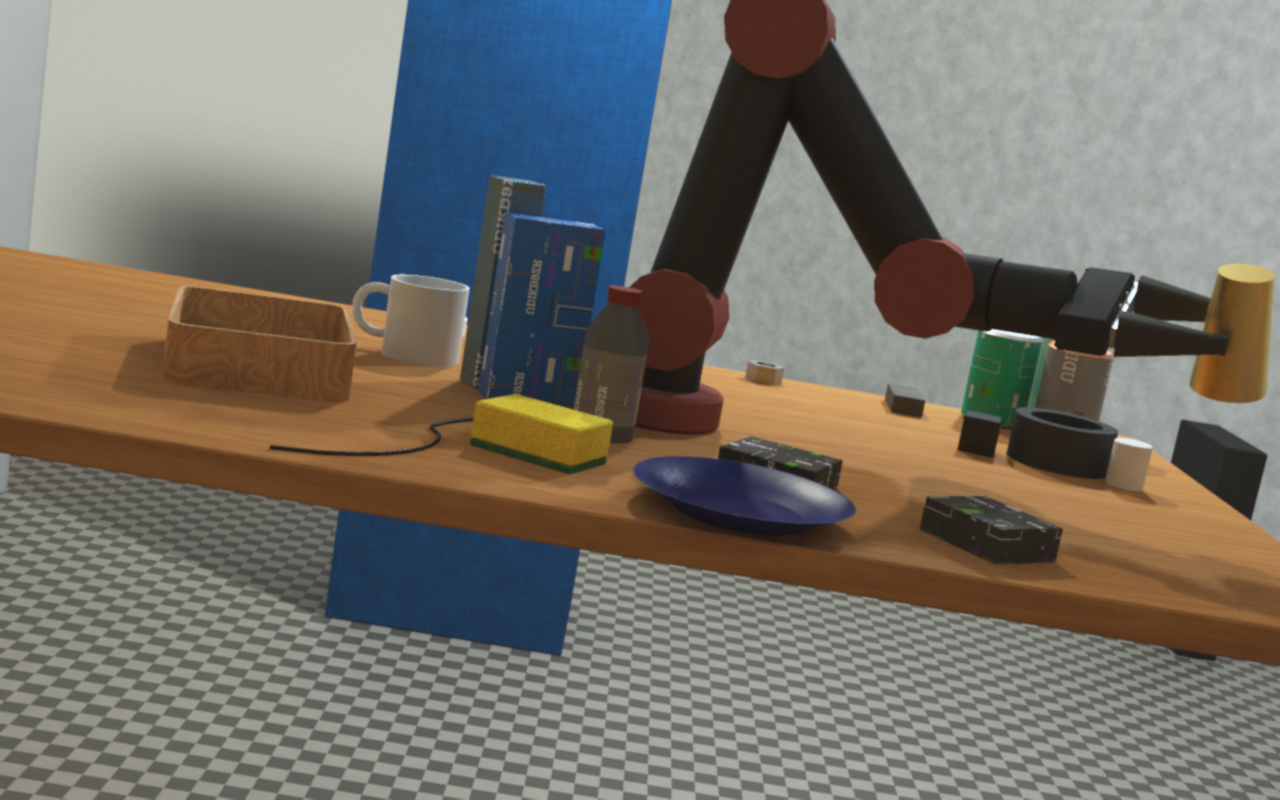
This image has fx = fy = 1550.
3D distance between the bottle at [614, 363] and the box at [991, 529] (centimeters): 37
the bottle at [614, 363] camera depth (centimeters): 137
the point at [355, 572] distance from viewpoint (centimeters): 301
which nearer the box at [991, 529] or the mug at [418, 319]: box
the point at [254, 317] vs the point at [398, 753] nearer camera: point at [254, 317]
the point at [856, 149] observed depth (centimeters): 144
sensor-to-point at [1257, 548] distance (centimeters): 141
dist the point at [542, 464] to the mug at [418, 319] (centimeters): 38
